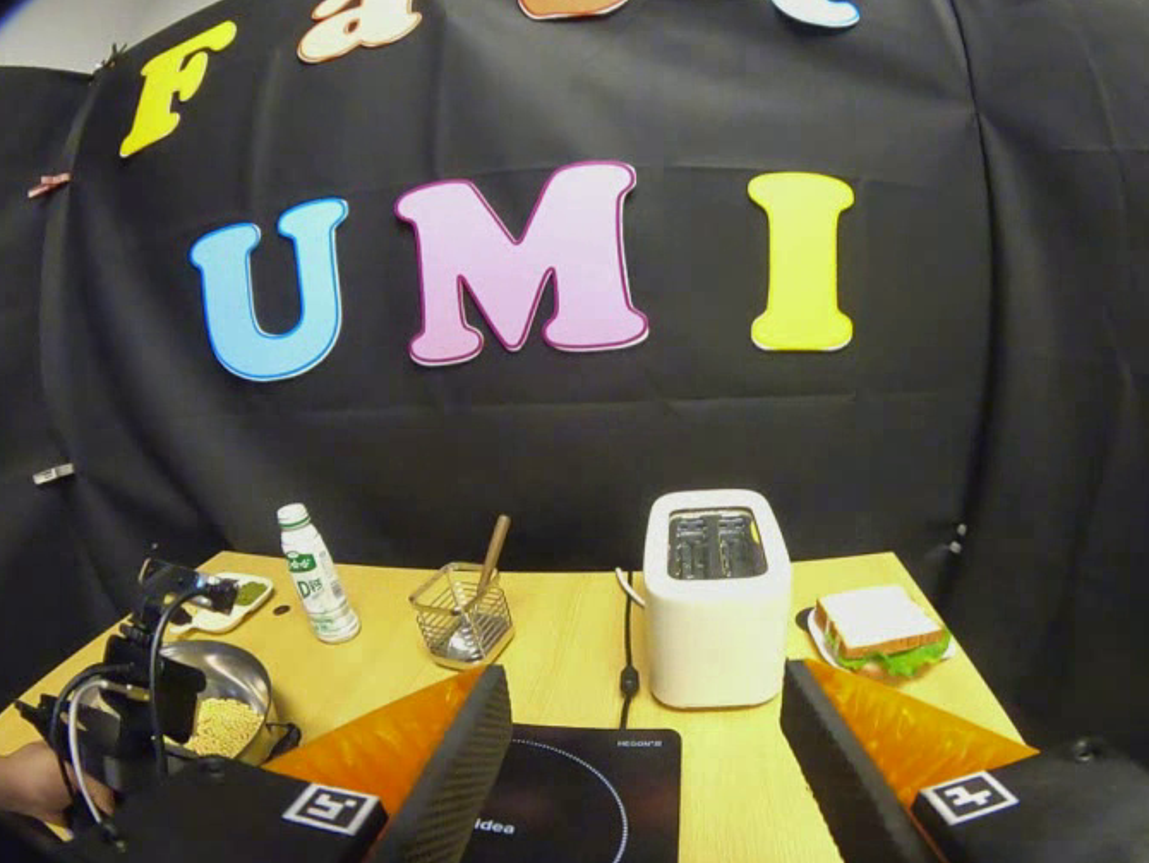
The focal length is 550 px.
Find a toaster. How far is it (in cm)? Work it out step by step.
Position in the image: (715, 555)
Endpoints: (647, 600), (790, 595)
Apparent span = √((790 − 647)² + (600 − 595)²) = 143 px
Actual span ≈ 11.6 cm
Distance = focal length × actual span ÷ apparent span = 550 × 11.6 ÷ 143 = 44.6 cm
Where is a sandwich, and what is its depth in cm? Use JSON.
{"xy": [877, 632], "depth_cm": 46.5}
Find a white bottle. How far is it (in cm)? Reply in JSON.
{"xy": [312, 567], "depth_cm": 55.7}
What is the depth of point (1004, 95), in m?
0.679
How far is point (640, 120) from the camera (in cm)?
74.0
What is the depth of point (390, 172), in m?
0.725
